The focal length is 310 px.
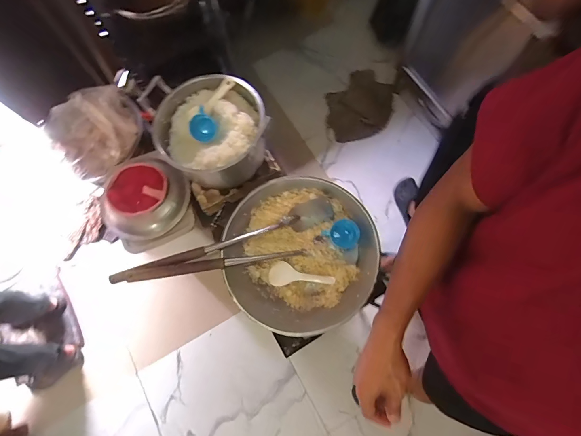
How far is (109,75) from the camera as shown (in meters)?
1.53

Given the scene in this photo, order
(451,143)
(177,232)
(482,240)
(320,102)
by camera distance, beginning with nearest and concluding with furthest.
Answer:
(482,240), (177,232), (451,143), (320,102)

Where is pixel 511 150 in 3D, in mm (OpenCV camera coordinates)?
(200, -61, 282)

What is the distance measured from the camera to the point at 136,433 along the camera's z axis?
1.33 metres

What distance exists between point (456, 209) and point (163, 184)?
0.90m

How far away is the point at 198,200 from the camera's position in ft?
3.49

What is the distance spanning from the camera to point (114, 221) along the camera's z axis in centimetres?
104.0

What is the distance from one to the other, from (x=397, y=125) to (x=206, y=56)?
110.8cm

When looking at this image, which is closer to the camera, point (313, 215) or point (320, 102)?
point (313, 215)

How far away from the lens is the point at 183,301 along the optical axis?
149.9cm

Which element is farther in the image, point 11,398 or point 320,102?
point 320,102

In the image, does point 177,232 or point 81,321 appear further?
point 81,321

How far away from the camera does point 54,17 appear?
1258mm

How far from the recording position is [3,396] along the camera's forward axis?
1.34 meters

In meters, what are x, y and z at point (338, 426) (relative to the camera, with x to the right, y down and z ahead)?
(0.202, 0.869, 1.302)

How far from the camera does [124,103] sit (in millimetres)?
1294

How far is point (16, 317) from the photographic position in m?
1.28

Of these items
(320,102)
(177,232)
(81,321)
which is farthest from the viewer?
(320,102)

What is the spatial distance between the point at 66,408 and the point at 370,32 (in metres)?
2.67

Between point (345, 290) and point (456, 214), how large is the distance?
0.49m

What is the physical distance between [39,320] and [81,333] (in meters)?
0.18

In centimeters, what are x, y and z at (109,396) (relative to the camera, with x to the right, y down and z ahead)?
(-78.8, 77.7, 136.3)

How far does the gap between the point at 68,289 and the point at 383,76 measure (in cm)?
204.2
